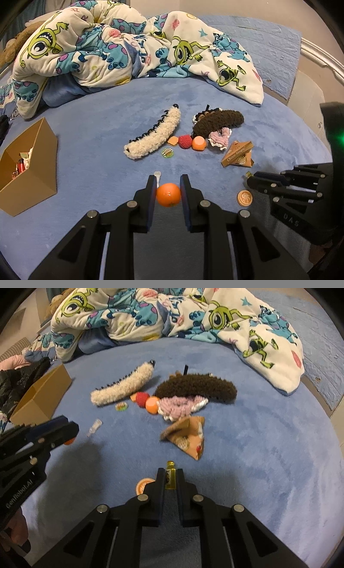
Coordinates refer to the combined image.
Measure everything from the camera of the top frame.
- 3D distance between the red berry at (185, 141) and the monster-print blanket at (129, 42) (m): 0.516
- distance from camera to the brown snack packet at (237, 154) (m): 0.183
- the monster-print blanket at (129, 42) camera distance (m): 0.428
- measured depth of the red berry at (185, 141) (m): 0.224
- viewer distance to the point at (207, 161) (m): 0.210
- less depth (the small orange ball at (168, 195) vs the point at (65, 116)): small orange ball at (168, 195)
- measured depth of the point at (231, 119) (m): 0.238
